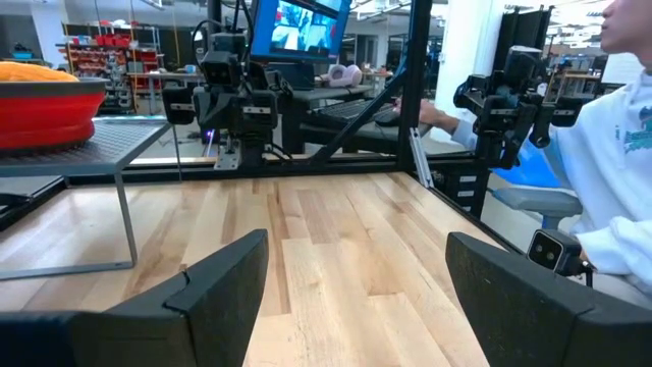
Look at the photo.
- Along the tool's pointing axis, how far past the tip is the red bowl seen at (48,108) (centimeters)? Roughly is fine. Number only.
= 27
